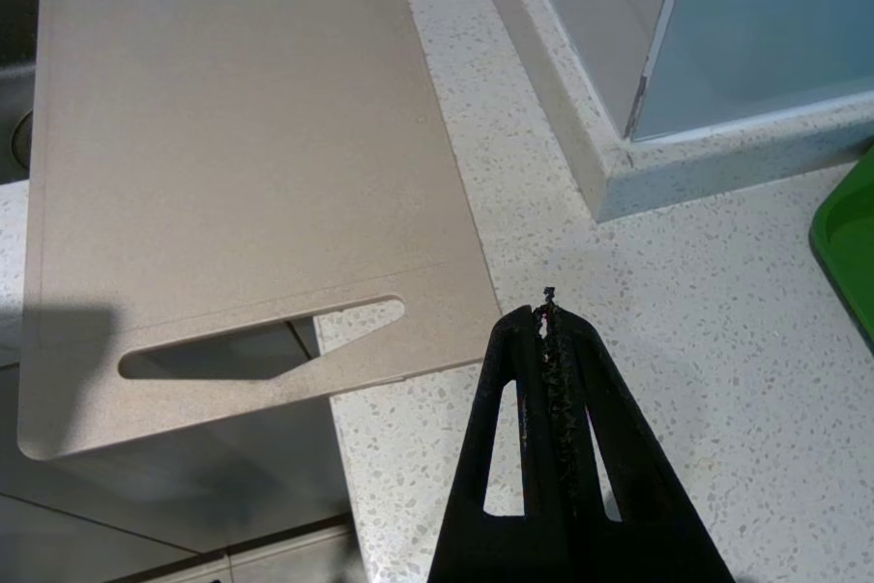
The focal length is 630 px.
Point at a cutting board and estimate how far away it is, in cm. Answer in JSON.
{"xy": [250, 201], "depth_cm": 33.8}
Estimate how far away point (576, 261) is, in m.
0.347
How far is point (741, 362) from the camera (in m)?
0.321
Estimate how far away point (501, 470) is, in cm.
29.4
